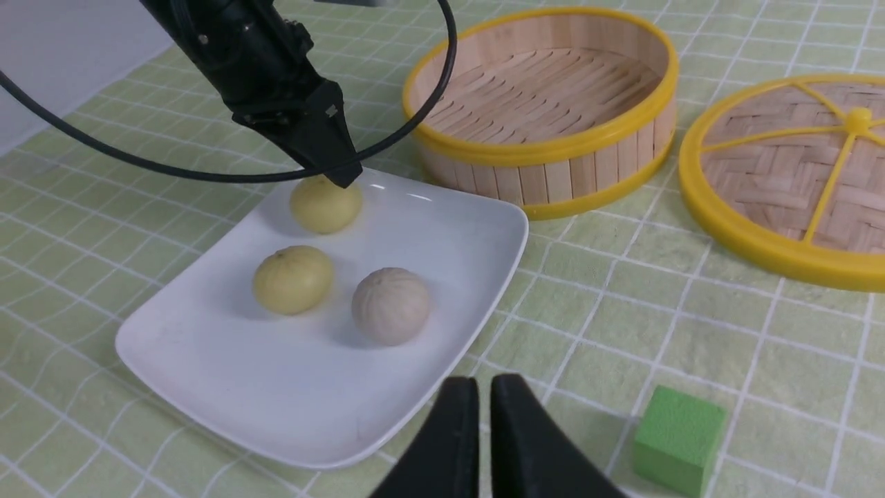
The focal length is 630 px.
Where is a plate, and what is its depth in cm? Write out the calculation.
Pixel: (276, 387)
Edge pixels: (204, 426), (465, 193)
Size in the image = √((465 − 204)² + (426 − 193)²) = 350 px
Physical size ≈ 24.2 cm
Distance = focal length × physical size ÷ size in the image = 630 × 24.2 ÷ 350 = 43.6 cm
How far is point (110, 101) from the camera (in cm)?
77.9
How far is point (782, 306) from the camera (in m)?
0.371
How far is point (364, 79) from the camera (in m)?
0.691
